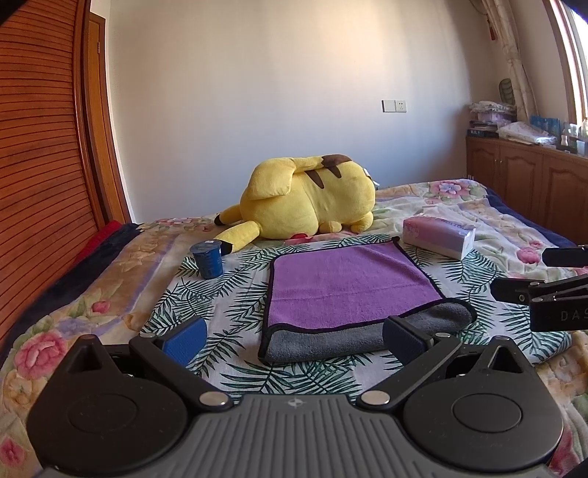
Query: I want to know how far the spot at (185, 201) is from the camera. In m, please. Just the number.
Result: 1.632
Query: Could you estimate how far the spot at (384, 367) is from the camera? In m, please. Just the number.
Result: 0.277
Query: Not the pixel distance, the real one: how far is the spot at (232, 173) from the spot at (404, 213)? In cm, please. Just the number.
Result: 112.5
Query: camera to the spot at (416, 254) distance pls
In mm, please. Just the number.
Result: 516
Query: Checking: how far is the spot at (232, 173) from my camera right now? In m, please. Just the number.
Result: 1.579
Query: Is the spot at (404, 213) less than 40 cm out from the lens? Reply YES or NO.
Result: NO
